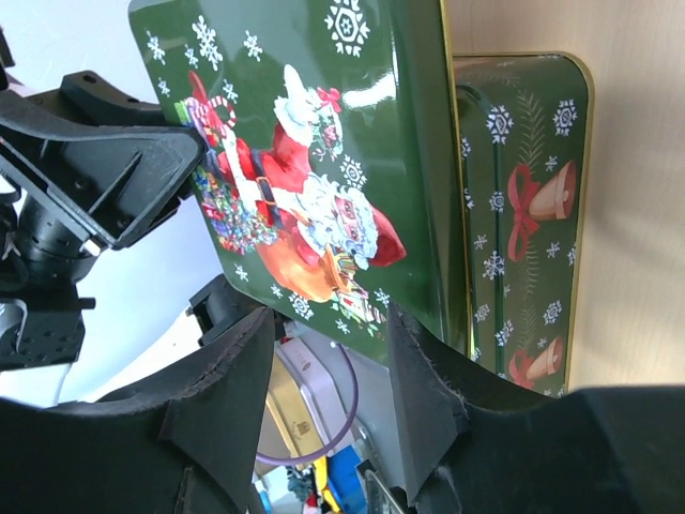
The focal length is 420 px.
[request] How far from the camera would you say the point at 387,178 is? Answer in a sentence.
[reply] Along the camera's viewing axis, the point at 387,178 is 13.0 centimetres out.
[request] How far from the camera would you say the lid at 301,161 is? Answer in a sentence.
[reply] Along the camera's viewing axis, the lid at 301,161 is 16.0 centimetres out.
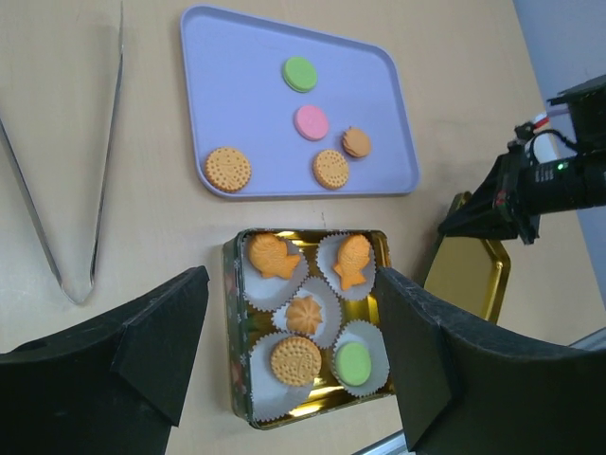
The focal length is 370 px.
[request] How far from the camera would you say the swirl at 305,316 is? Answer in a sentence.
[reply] Along the camera's viewing axis, the swirl at 305,316 is 37.5 centimetres out.
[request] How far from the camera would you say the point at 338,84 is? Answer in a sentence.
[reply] Along the camera's viewing axis, the point at 338,84 is 49.1 centimetres out.
